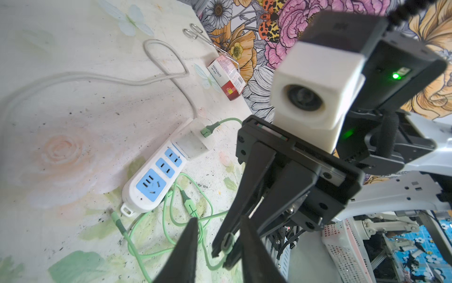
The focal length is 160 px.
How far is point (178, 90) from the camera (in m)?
0.39
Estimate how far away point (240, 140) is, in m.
0.15
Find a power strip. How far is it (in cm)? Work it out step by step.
Position in the image: (145, 190)
Edges: (148, 159), (173, 182)
Size in pixels = √((173 - 148)² + (182 - 159)²) = 34 px
Real size ≈ 5.2 cm
Distance = focal length × real size / size in pixels = 160 × 5.2 / 34 = 24.5 cm
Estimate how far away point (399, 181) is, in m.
0.32
